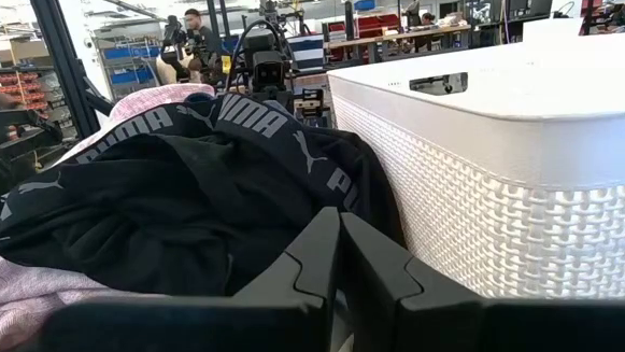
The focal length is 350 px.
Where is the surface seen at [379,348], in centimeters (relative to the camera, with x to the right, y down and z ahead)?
(1.4, 3.6, 7.2)

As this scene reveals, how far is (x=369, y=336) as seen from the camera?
0.08 m

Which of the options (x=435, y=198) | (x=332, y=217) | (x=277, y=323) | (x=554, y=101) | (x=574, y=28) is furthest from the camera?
(x=574, y=28)

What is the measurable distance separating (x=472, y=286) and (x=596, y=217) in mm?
68

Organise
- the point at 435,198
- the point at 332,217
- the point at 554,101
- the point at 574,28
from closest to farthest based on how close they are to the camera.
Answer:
the point at 332,217 < the point at 435,198 < the point at 554,101 < the point at 574,28

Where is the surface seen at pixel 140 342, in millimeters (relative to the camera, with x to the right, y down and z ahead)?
(-17, 17, 34)

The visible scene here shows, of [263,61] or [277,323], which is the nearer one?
[277,323]

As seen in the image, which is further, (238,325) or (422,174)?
(422,174)

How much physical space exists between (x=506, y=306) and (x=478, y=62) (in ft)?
1.60

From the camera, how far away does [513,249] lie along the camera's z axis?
0.432 feet

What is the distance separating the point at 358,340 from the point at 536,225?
0.257ft

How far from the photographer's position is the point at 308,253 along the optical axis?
0.07m

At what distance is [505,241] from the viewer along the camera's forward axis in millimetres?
134

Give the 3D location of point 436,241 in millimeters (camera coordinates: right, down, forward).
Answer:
(71, 38, 202)

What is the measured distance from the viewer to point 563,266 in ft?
0.41

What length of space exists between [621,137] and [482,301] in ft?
0.32

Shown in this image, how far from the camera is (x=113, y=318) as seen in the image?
33mm

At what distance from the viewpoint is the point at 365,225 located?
0.09 meters

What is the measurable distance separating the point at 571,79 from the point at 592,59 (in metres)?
0.03

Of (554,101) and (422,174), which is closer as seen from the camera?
(422,174)

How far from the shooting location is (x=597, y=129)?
0.10 m

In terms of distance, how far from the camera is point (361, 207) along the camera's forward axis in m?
0.25

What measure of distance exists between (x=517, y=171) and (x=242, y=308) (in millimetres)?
114
